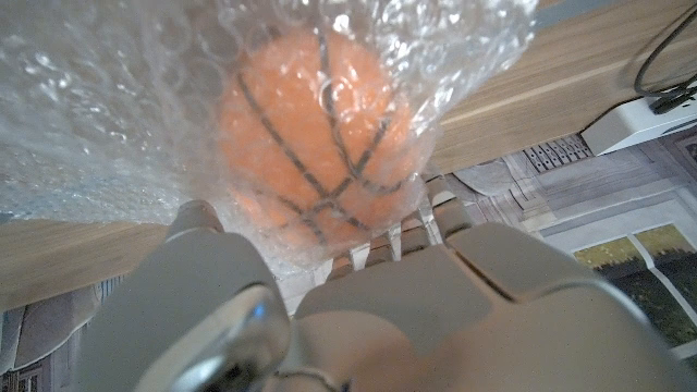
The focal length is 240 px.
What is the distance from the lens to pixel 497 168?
0.432 metres

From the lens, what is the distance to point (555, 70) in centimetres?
25.2

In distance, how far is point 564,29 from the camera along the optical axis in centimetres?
20.8

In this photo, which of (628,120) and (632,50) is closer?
(632,50)

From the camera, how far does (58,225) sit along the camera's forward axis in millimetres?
280

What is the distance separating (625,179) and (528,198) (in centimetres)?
15.3

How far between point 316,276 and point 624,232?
473 mm

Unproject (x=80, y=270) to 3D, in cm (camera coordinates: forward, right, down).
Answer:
(42.1, -45.7, 10.8)

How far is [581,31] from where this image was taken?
0.699 ft

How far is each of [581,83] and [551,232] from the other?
0.193 meters

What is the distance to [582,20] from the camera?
0.204 m

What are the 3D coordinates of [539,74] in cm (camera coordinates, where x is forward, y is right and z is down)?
(25.2, 20.4, -12.3)

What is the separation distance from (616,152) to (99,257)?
0.871 metres

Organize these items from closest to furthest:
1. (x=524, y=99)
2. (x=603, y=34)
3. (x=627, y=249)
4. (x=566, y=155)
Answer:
(x=603, y=34) < (x=524, y=99) < (x=627, y=249) < (x=566, y=155)

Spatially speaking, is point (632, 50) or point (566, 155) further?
point (566, 155)

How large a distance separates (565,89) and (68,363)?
3.210 ft

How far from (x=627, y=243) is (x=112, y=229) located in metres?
0.712

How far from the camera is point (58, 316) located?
534 millimetres

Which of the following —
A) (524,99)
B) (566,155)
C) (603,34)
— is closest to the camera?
(603,34)

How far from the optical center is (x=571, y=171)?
0.405m

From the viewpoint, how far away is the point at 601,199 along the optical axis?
1.243 feet

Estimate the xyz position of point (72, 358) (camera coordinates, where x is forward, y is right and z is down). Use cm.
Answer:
(51.3, -57.3, 30.3)

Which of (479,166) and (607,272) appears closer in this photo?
(607,272)
